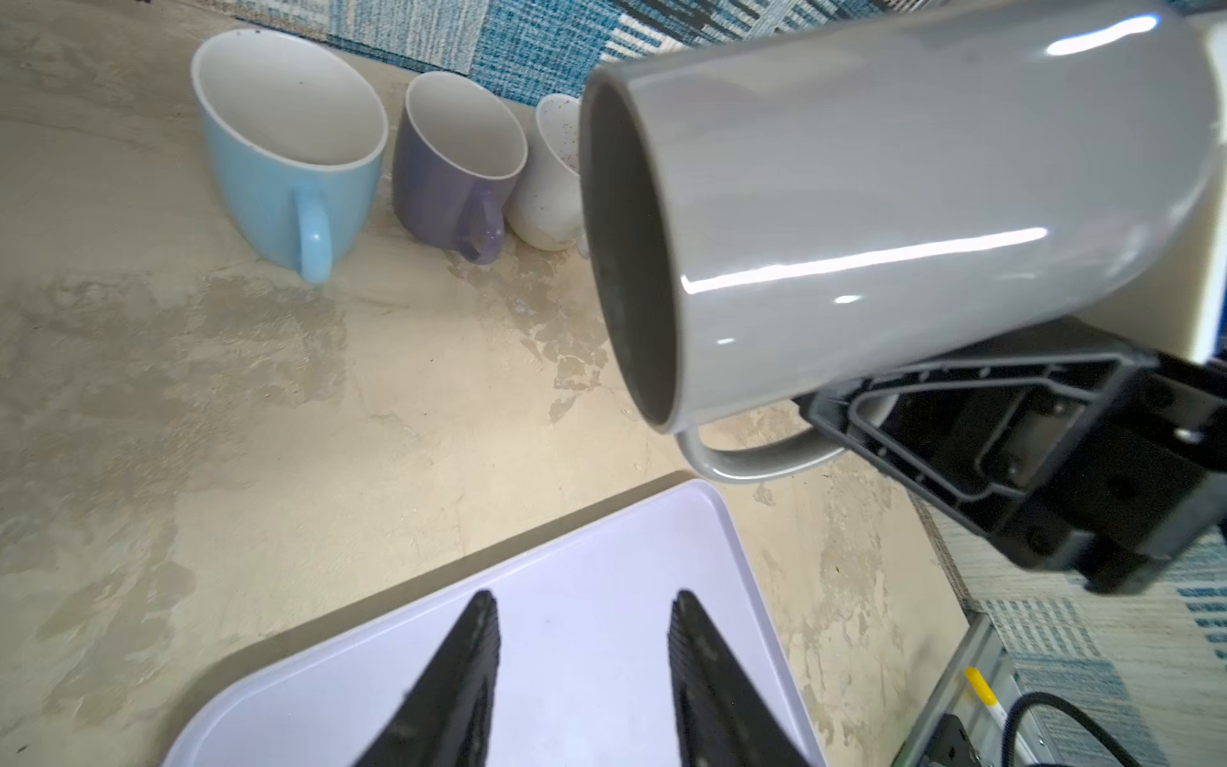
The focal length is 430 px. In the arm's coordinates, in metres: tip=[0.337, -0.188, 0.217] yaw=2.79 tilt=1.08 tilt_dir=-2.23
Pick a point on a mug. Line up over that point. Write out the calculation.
Mug: pixel (291, 110)
Going straight down, the gripper lands at: (405, 634)
Gap right in the picture ≈ -0.130 m
Gap up in the picture ≈ 0.252 m
Picture right, in the arm's axes = (cos(yaw), sin(yaw)) = (cos(2.79), sin(2.79)) = (-0.939, 0.344)
Picture up, in the arm's axes = (-sin(yaw), cos(yaw)) = (-0.344, -0.939)
Move = gap right × picture right + gap up × picture up = -0.130 × (-0.939, 0.344) + 0.252 × (-0.344, -0.939) = (0.035, -0.281) m
Goal = tip + move = (0.337, -0.188) + (0.035, -0.281) = (0.372, -0.469) m
Distance to move = √(0.035² + (-0.281)²) = 0.283 m
Lined up before moving (within 0.02 m)? 0.283 ≥ 0.02, so no
